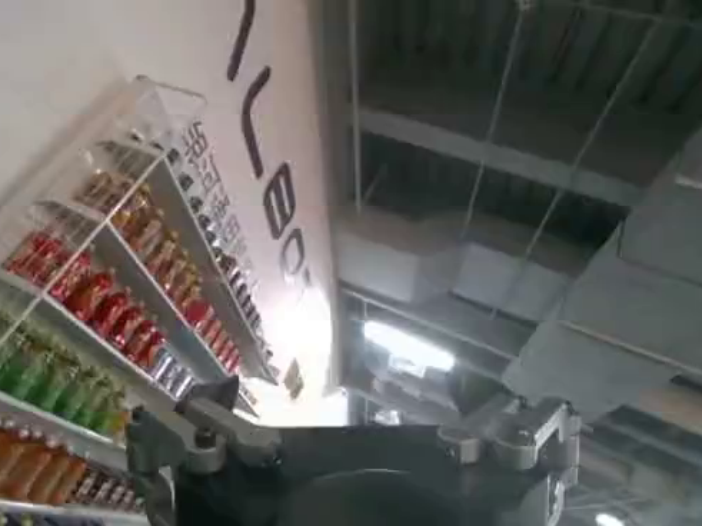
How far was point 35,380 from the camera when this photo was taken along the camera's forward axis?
5.156ft

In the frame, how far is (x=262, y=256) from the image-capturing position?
12.296 feet

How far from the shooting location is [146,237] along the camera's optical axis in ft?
6.026

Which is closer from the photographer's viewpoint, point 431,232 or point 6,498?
point 6,498

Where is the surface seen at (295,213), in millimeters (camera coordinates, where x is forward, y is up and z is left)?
(4052, 420, 484)

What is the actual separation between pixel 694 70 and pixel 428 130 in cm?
167.6

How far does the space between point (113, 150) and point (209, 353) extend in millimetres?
1335

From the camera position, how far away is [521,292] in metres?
5.040

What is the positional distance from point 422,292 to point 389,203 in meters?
1.121

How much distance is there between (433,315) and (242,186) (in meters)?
3.771

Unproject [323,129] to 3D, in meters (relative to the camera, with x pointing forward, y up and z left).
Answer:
(3.938, 1.104, 0.232)

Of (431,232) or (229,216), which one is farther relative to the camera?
(431,232)

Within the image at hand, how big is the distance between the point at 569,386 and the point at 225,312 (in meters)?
4.434

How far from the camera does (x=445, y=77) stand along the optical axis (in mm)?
3884

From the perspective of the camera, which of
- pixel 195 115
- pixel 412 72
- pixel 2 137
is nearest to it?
pixel 2 137

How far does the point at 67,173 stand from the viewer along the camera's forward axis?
166.7cm

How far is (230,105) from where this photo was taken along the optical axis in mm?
2600

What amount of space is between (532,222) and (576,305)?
0.974 m

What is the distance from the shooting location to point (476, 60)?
3771mm

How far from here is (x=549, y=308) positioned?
16.560ft

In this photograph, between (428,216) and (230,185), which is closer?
(230,185)

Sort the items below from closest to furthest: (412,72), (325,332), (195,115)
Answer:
(195,115) < (412,72) < (325,332)

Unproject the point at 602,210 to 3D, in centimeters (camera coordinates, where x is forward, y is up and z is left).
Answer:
(414.4, 44.2, -213.4)
